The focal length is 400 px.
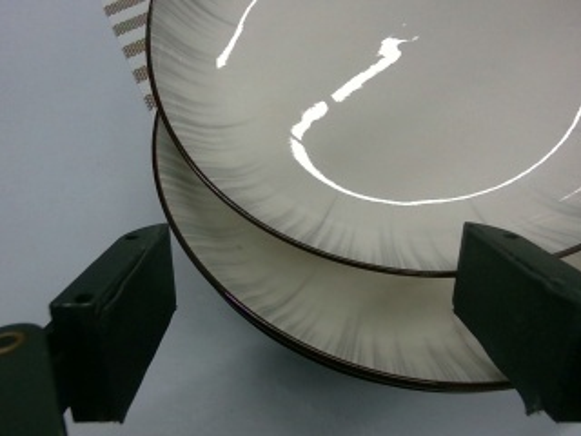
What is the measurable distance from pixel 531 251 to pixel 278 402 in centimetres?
9.4

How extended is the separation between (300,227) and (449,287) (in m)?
0.05

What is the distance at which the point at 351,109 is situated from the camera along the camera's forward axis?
0.541 feet

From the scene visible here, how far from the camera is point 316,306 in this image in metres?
0.12

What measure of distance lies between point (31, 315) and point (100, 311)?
0.12 metres

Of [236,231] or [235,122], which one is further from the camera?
[235,122]

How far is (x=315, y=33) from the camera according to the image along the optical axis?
0.557 feet

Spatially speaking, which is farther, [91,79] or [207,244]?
[91,79]

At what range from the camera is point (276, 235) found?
13.1cm

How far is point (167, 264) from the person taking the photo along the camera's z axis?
0.10 meters

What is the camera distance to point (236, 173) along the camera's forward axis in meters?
0.15

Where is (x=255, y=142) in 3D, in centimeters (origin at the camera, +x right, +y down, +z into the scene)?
(-1.4, -3.0, 15.6)

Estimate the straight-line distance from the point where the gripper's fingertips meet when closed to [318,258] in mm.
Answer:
25

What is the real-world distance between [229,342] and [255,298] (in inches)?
1.68

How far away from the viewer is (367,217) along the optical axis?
0.494ft

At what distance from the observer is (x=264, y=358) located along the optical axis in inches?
5.51

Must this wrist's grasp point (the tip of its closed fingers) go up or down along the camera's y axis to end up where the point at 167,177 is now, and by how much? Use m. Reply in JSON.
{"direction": "up", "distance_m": 0.021}

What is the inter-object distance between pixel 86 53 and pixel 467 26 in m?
0.20

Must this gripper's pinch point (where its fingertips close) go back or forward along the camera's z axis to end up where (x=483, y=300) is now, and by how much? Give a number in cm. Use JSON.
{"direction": "back", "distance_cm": 2.9}

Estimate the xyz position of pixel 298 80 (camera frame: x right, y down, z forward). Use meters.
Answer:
(0.003, -0.058, 0.167)

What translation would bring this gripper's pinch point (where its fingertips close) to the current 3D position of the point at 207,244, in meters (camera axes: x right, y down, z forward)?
(-0.033, 0.001, 0.008)

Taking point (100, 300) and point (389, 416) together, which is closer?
point (100, 300)

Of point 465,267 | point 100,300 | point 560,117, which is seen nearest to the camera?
point 100,300

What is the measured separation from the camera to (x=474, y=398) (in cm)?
12.8

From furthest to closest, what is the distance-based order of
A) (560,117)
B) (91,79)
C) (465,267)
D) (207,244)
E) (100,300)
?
1. (91,79)
2. (560,117)
3. (207,244)
4. (465,267)
5. (100,300)

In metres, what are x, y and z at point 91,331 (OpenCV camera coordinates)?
(-0.034, 0.019, 0.066)

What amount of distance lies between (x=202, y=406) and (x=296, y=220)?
0.238 ft
